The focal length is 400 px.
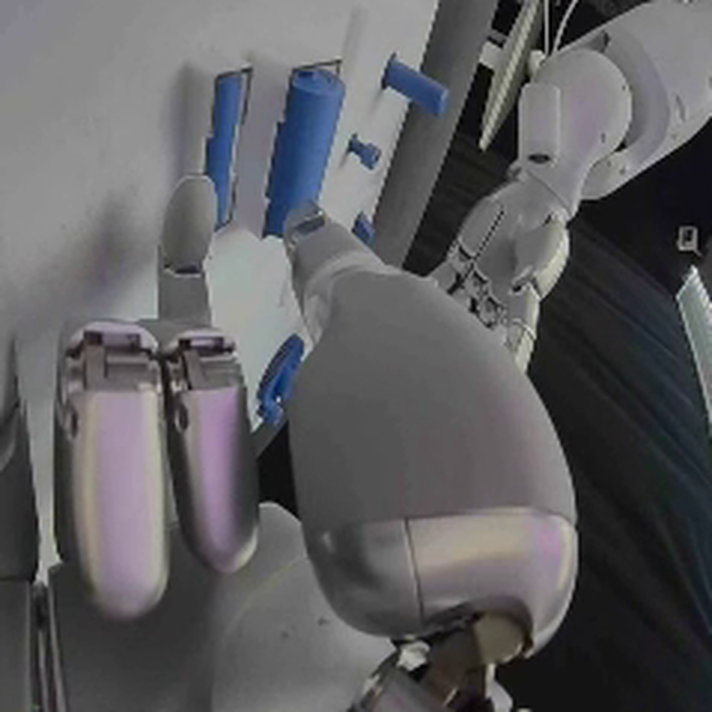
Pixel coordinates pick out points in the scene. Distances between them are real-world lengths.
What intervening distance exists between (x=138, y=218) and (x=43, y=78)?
0.058 metres

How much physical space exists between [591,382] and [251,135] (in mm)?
2002

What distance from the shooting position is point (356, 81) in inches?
8.20

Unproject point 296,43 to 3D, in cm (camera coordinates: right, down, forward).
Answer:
(-2.2, -10.9, 15.2)

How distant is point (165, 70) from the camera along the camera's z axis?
100mm

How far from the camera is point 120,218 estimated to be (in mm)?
114

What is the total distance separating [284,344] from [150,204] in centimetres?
22.6

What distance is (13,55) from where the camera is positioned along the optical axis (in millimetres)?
56

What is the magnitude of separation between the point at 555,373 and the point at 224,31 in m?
1.899

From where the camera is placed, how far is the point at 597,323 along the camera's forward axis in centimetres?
197.7

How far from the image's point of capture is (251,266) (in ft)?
0.719

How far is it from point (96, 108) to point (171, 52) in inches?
1.14

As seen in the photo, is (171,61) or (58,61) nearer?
(58,61)

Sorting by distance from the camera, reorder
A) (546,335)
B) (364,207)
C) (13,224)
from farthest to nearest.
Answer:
(546,335)
(364,207)
(13,224)

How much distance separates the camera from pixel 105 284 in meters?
0.122

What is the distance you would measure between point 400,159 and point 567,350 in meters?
1.725

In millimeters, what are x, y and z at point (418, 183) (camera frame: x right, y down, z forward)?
(100, -203, 583)

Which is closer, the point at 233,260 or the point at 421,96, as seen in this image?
the point at 233,260

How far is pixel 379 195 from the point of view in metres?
0.396

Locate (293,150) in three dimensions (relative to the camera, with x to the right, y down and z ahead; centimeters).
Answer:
(-2.3, -6.6, 15.1)

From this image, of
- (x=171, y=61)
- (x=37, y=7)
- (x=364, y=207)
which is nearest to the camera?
(x=37, y=7)

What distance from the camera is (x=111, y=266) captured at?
12.1cm

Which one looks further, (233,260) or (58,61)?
(233,260)
